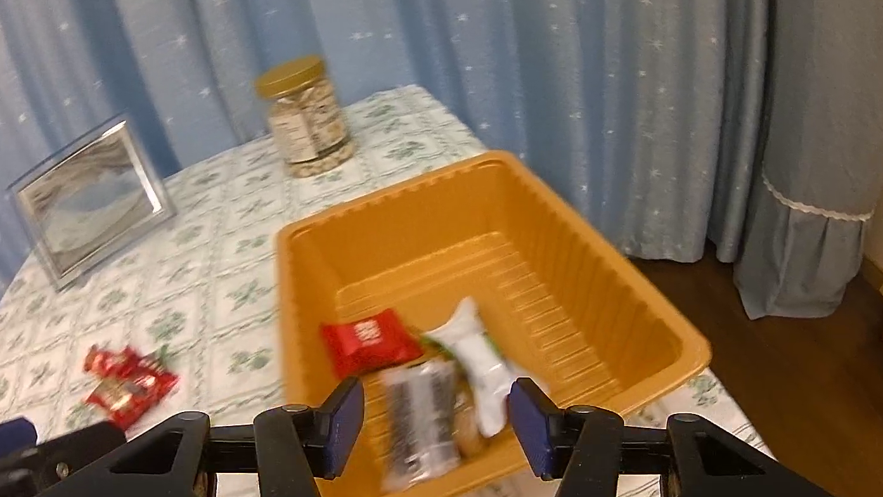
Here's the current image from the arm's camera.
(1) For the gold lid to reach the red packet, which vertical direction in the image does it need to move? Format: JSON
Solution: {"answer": "down"}
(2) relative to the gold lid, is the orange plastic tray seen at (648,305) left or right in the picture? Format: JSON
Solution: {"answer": "right"}
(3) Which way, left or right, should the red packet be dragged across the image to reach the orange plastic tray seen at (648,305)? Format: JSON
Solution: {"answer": "right"}
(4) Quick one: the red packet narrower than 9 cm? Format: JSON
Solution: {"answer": true}
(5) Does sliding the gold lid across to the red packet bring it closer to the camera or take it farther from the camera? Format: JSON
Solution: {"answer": "closer"}
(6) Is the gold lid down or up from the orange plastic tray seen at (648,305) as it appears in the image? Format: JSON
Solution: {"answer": "up"}
